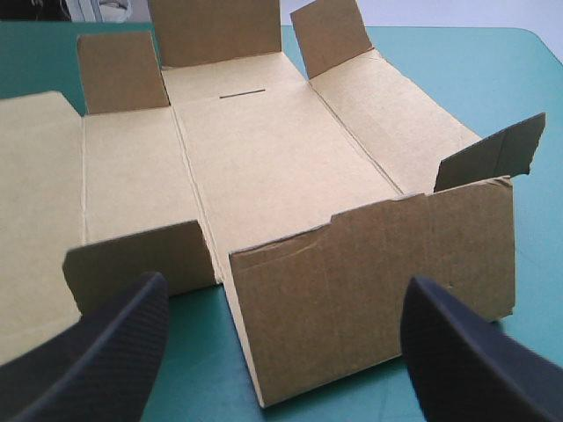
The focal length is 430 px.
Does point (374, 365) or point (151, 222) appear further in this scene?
point (151, 222)

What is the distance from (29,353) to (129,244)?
195 mm

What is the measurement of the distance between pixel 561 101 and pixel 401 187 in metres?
0.272

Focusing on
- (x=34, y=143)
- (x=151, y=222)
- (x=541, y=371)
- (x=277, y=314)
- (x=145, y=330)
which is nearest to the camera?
(x=541, y=371)

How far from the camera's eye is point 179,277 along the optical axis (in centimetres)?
31.0

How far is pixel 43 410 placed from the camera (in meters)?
0.062

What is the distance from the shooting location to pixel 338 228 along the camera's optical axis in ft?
0.805

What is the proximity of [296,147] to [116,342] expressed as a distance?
0.385 meters

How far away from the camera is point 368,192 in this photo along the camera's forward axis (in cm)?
40.5

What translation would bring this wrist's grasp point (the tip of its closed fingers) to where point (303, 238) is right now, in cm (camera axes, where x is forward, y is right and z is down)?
(11.8, 1.1, -0.6)

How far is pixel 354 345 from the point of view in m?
0.268

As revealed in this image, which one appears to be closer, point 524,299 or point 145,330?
point 145,330

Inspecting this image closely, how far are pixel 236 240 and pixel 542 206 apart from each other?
272 mm

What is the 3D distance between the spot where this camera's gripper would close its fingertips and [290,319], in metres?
0.134

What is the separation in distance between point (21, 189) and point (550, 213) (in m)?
0.485

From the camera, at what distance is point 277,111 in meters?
0.518

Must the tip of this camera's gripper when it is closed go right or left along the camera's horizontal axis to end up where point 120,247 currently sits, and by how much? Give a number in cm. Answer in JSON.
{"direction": "left", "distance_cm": 9.9}

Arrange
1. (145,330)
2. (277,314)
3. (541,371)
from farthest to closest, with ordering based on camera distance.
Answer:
1. (277,314)
2. (145,330)
3. (541,371)

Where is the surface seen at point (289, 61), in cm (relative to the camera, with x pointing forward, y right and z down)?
(61.5, 1.3, -18.2)

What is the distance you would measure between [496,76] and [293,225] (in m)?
0.385

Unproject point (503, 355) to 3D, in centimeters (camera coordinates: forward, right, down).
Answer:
(8.0, 4.1, 3.0)

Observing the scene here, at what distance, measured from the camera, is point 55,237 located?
37.4 cm

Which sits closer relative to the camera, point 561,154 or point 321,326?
point 321,326

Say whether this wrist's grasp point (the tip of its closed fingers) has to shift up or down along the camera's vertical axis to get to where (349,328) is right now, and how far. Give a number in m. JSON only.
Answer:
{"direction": "down", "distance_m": 0.051}

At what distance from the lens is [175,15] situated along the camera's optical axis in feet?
1.818

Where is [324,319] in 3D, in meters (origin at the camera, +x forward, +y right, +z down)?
(0.257, 0.026, 0.076)

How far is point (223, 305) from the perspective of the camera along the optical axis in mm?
319
